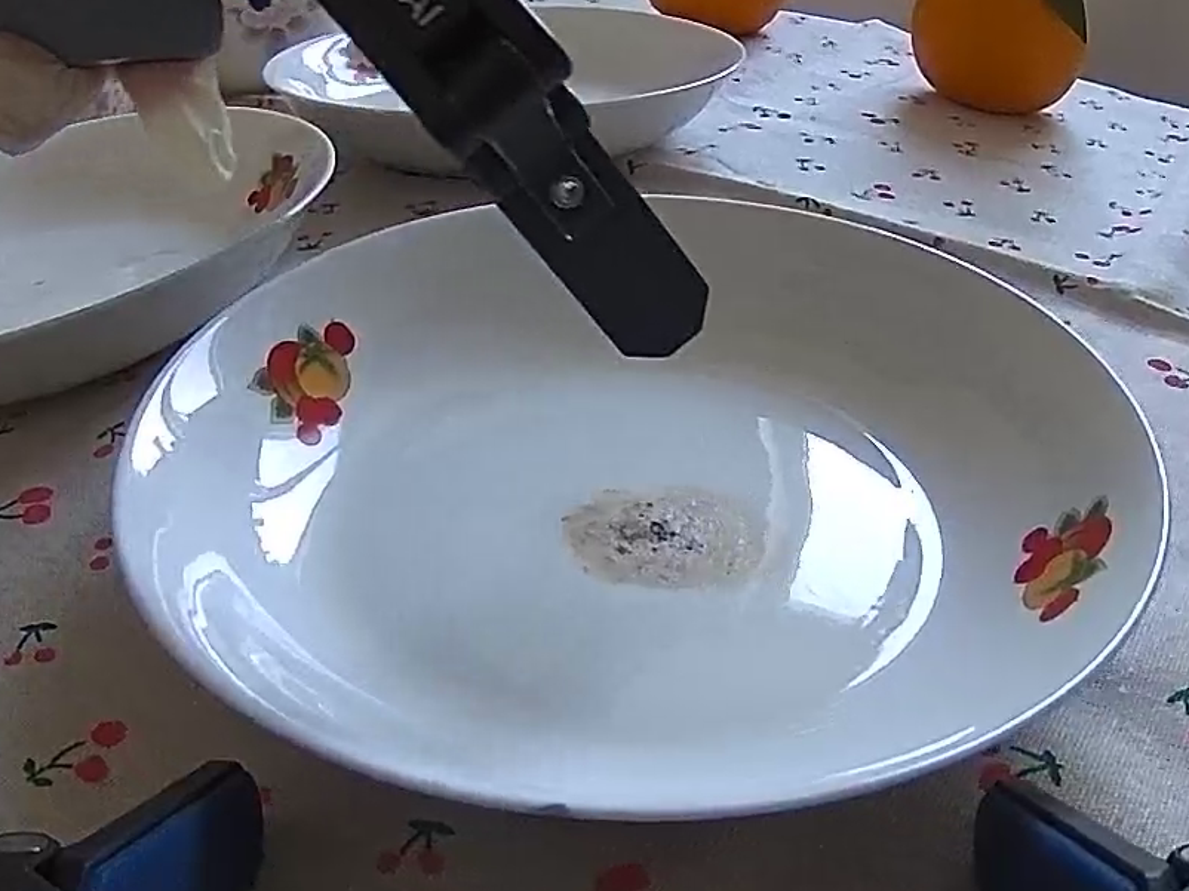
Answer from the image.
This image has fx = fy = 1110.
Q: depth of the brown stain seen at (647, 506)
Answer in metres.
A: 0.209 metres
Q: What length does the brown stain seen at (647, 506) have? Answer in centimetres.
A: 3.5 centimetres
